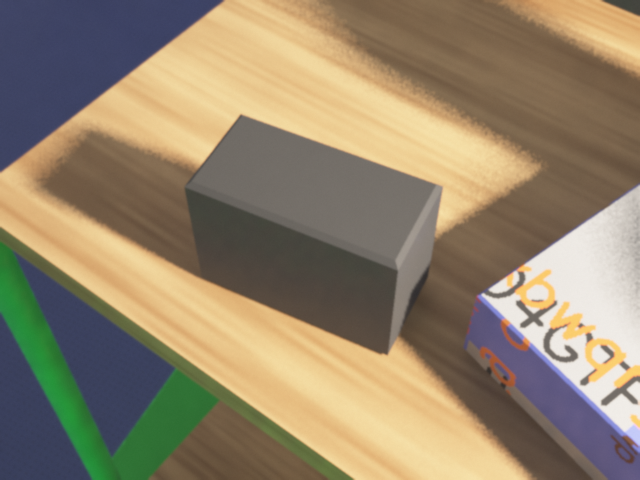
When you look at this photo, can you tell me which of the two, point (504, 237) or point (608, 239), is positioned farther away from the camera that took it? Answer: point (504, 237)
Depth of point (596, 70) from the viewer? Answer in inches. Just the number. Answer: 12.1
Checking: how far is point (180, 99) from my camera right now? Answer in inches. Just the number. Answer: 11.8
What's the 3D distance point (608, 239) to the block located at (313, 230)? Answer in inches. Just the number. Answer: 3.1
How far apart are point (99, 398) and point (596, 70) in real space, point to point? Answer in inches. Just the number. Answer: 51.2
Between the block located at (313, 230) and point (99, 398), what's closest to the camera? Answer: block located at (313, 230)
